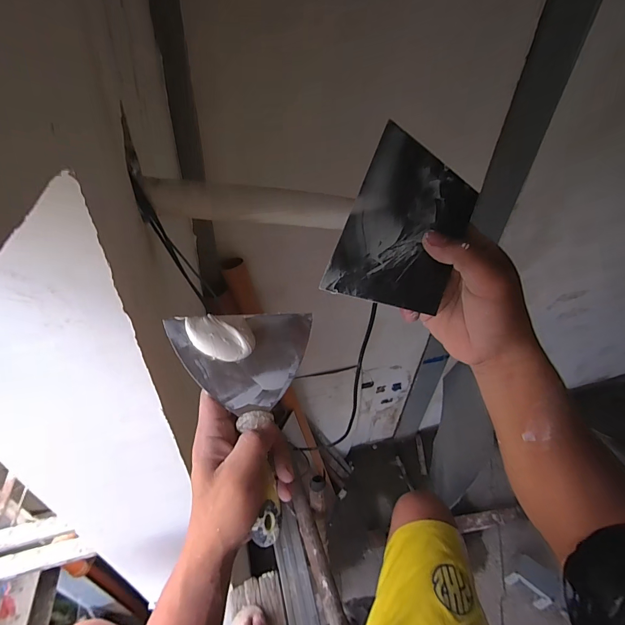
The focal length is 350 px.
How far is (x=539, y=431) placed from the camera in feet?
0.997

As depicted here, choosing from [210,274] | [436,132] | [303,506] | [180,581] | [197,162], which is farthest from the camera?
[436,132]

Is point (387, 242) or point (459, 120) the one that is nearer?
point (387, 242)

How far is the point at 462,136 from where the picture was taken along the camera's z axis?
60.31 inches

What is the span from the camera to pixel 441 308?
12.33 inches

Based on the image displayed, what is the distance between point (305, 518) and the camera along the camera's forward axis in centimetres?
101.3

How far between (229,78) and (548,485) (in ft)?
4.235

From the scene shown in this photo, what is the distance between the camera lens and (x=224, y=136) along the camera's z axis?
1.214 metres

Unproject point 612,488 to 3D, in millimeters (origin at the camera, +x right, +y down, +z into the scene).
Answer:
(265, 156, 309)

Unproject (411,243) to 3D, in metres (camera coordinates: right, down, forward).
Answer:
(0.080, -0.055, 0.280)

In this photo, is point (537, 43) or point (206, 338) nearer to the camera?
point (206, 338)

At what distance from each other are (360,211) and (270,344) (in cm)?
15.4

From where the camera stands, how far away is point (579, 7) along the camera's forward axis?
120.6 cm

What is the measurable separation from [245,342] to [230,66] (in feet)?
3.653

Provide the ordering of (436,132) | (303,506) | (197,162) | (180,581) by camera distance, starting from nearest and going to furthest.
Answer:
(180,581)
(303,506)
(197,162)
(436,132)

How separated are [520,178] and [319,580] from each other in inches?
70.69

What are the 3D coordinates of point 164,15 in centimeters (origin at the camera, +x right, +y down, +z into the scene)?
(-40.1, -80.5, 94.8)

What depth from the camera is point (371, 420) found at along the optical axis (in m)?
2.729

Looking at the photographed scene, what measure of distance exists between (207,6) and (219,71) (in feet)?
0.505

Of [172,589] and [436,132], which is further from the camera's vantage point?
[436,132]

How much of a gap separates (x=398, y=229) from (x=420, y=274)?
0.040m

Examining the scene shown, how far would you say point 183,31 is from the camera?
1000 millimetres

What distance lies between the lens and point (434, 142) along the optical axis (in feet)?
5.140
